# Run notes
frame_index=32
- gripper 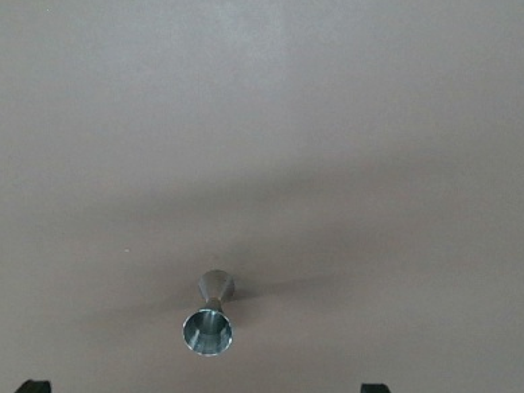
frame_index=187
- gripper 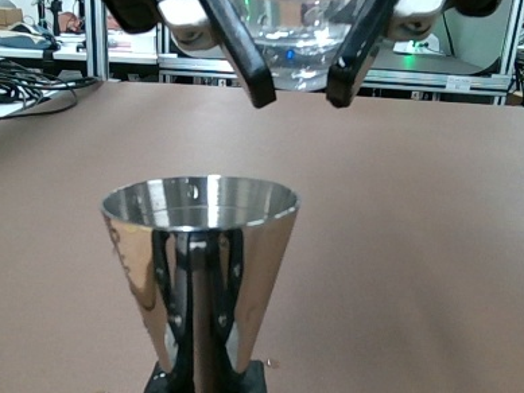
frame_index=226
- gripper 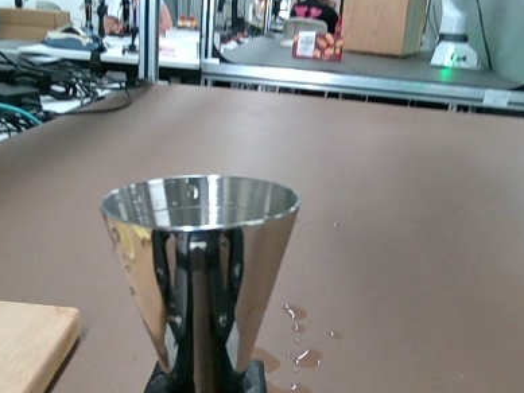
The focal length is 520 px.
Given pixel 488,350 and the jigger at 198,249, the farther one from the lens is pixel 488,350.
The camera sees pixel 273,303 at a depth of 380 mm.
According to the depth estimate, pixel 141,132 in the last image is 829 mm from the camera.
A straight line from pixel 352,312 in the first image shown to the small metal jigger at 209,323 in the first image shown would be 180 mm long.
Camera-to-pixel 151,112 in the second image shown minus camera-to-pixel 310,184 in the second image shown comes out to 338 mm.
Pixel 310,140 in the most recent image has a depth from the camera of 870 mm.
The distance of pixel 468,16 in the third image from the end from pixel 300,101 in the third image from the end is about 192 mm.
